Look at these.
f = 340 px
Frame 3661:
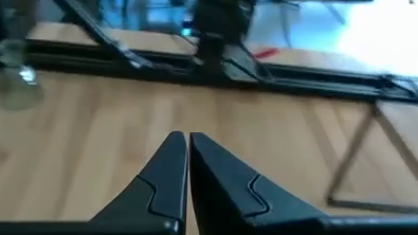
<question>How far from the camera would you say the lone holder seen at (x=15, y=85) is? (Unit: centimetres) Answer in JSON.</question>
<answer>{"value_cm": 48.1}</answer>
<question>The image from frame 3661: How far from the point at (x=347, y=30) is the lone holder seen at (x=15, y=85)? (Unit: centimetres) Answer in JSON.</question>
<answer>{"value_cm": 305.8}</answer>
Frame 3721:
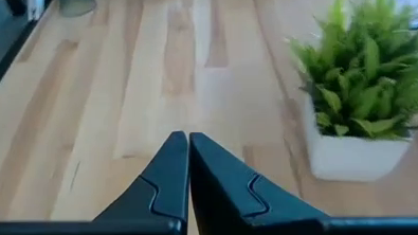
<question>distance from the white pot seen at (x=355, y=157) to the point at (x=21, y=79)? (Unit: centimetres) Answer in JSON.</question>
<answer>{"value_cm": 41.3}</answer>
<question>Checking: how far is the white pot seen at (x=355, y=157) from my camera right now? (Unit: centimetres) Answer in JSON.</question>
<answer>{"value_cm": 29.0}</answer>
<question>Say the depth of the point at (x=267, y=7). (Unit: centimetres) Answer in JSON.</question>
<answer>{"value_cm": 55.0}</answer>
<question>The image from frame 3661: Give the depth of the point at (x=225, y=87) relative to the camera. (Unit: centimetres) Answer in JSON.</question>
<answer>{"value_cm": 60.9}</answer>
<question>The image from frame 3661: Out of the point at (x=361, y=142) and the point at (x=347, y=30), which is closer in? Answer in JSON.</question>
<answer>{"value": "point at (x=361, y=142)"}</answer>
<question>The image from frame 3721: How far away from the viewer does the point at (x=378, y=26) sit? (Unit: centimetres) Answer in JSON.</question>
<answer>{"value_cm": 23.9}</answer>
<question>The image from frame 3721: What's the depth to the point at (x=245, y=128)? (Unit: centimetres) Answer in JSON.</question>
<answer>{"value_cm": 37.4}</answer>
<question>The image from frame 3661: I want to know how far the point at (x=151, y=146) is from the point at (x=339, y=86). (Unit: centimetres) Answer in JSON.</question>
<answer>{"value_cm": 36.2}</answer>
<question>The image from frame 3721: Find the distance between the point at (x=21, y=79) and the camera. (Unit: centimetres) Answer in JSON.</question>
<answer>{"value_cm": 44.6}</answer>
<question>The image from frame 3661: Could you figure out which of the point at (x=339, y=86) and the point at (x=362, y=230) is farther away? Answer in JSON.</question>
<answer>{"value": "point at (x=339, y=86)"}</answer>
